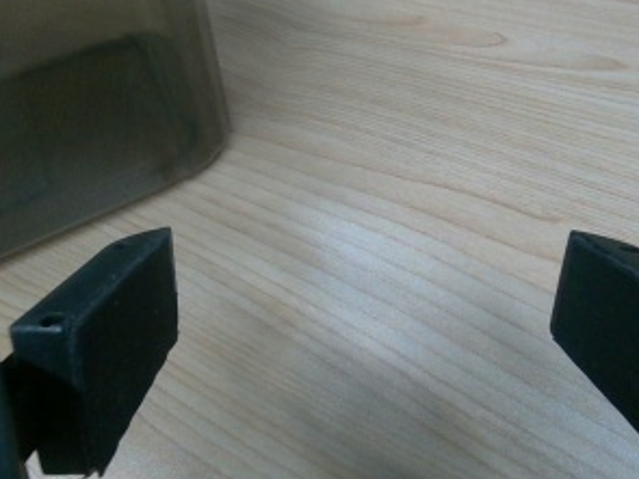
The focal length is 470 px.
Given the spot at pixel column 81, row 410 and the spot at pixel column 590, row 59, return the one closer to the camera. Return JSON.
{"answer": "spot at pixel column 81, row 410"}
Depth ordering question: the spot at pixel column 609, row 102 in front of the spot at pixel column 631, row 410 relative to the camera? Return JSON.
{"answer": false}
At what distance from the camera does the spot at pixel column 516, row 391 appear? Report lengths in centimetres. A rough figure will do. Return JSON.
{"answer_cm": 13}
When you look at this picture and think about how far things are from the camera, which would you say is nearer, the spot at pixel column 442, row 109 or the spot at pixel column 70, row 378? Return JSON.
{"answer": "spot at pixel column 70, row 378"}
